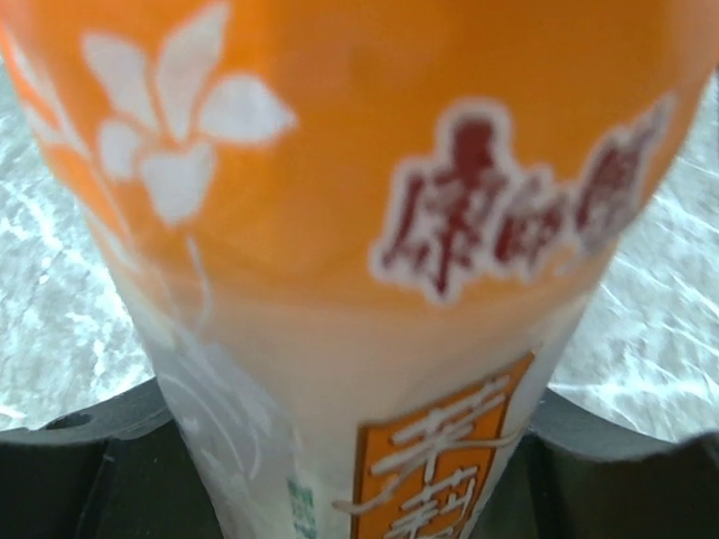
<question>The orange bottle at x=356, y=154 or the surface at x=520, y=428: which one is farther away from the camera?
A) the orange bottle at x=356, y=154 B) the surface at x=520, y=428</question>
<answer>B</answer>
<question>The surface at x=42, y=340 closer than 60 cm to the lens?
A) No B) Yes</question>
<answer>B</answer>
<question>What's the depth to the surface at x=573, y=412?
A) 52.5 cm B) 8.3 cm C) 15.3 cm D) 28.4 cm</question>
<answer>B</answer>
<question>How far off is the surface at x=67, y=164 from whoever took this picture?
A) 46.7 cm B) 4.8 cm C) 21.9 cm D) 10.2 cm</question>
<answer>B</answer>
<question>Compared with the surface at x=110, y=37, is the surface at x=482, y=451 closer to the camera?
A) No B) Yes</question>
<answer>A</answer>
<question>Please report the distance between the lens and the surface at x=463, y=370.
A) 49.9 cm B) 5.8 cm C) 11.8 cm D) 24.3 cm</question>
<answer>B</answer>
